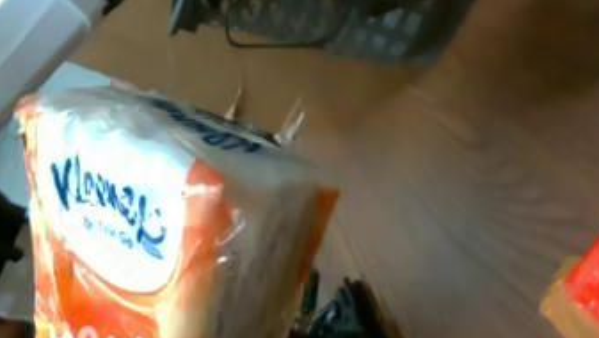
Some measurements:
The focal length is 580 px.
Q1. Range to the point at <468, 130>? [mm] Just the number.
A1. 584

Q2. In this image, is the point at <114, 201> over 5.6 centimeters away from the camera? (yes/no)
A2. Yes.

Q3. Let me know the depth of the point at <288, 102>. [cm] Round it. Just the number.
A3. 111

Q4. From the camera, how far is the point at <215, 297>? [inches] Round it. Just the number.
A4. 3

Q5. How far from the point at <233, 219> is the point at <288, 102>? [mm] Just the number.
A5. 1038

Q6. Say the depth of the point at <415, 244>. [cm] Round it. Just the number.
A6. 60

